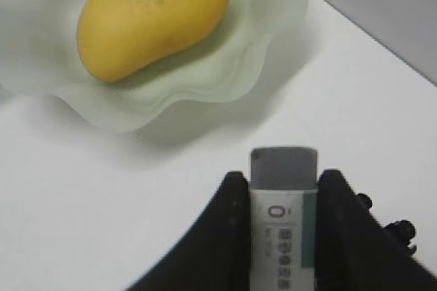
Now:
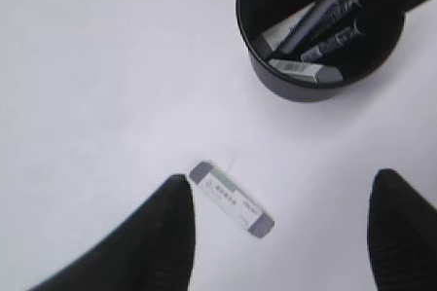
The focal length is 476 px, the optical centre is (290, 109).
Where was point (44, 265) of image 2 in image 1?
out of view
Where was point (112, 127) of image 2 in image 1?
out of view
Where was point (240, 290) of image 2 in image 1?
out of view
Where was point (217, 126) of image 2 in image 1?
out of view
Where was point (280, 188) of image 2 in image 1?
out of view
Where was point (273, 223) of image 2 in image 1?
out of view
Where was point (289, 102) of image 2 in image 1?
out of view
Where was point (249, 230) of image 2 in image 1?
out of view
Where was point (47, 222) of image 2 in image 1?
out of view
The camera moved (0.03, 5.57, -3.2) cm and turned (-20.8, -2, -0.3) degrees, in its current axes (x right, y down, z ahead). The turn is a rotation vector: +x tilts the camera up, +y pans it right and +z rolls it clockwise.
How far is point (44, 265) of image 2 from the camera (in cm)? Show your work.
Same point in image 1: out of view, so can't triangulate
Depth ~ 32.2 cm
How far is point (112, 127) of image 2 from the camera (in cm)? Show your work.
Same point in image 1: out of view, so can't triangulate
Depth ~ 32.8 cm
